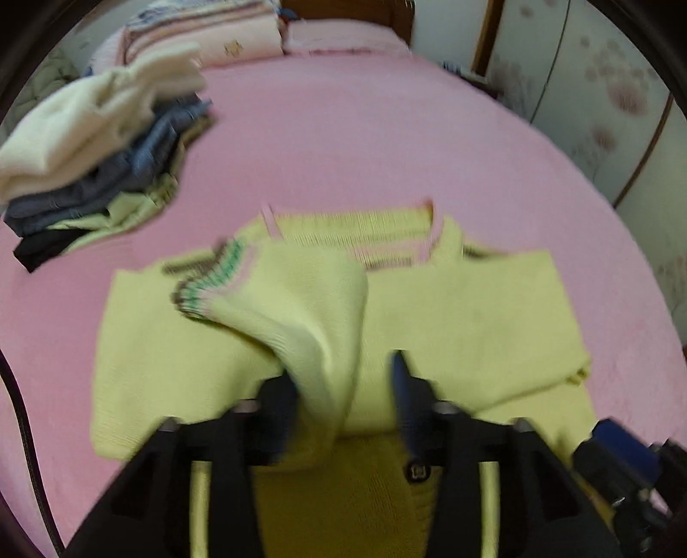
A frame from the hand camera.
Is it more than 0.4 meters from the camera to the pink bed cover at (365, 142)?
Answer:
No.
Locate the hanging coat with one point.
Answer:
Hanging coat not found.
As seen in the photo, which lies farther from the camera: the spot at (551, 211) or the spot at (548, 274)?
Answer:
spot at (551, 211)
